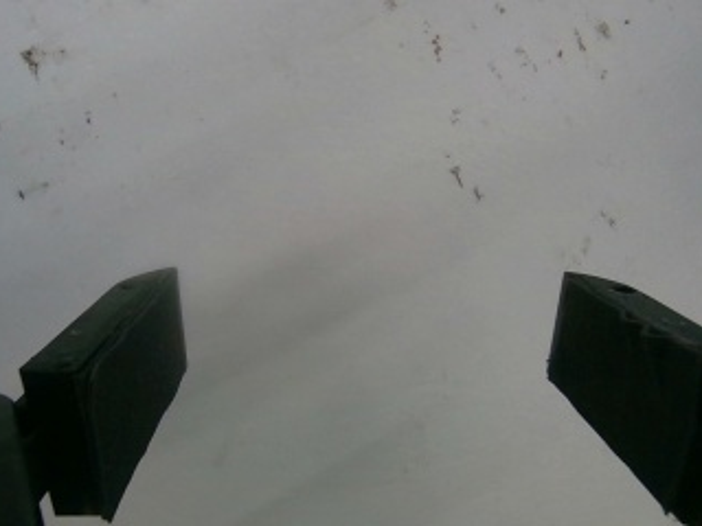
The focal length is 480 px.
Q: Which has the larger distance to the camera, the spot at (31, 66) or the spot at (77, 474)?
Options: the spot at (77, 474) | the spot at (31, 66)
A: the spot at (31, 66)
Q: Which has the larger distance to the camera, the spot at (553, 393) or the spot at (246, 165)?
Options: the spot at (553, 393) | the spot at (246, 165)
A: the spot at (553, 393)
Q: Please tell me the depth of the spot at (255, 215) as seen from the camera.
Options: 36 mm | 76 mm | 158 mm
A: 158 mm
